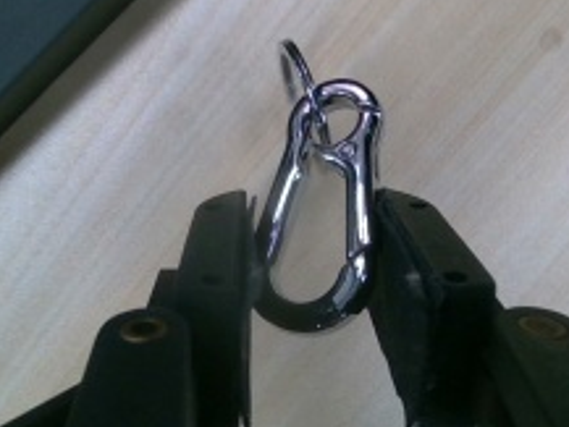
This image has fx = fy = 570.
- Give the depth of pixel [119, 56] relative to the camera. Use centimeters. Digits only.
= 14.1
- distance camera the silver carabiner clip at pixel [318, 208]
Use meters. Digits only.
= 0.154
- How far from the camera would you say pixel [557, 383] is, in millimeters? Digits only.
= 64
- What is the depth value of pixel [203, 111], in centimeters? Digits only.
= 14.6
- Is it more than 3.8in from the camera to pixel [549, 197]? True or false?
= true
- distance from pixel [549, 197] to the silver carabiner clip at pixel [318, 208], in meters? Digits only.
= 0.066
